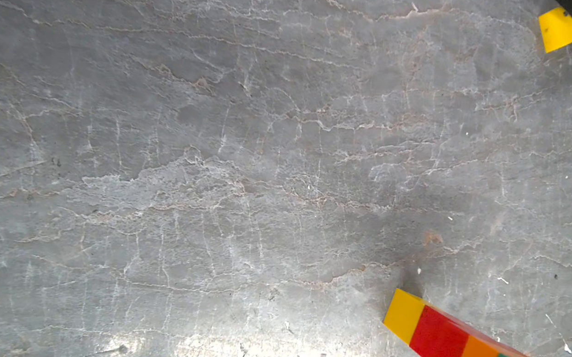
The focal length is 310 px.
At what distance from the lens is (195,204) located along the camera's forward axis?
21.5cm

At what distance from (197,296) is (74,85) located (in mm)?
143

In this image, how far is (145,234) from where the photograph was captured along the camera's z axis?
0.208 m

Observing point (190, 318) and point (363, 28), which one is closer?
point (190, 318)

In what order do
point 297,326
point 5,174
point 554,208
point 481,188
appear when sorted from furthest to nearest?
1. point 554,208
2. point 481,188
3. point 297,326
4. point 5,174

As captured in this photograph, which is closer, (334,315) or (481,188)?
(334,315)

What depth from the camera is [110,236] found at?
8.02 inches

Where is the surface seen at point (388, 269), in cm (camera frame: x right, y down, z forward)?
(8.7, 7.3, 24.8)

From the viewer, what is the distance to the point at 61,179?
199 millimetres

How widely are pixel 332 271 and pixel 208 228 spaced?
0.326 feet

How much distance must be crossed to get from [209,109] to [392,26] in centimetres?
15.3

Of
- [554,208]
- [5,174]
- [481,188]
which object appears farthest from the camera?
[554,208]

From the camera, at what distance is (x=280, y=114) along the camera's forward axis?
0.747 ft

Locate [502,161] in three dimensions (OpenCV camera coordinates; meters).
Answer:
(0.203, -0.015, 0.274)

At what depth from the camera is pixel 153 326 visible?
209 mm

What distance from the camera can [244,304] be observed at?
0.222 meters

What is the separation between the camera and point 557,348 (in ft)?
0.972

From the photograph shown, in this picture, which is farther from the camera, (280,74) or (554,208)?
(554,208)

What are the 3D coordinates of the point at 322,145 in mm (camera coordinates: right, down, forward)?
(29, -22, 235)

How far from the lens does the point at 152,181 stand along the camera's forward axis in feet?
0.687

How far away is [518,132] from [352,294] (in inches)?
8.41

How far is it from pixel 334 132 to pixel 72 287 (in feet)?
0.652

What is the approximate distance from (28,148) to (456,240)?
12.52 inches
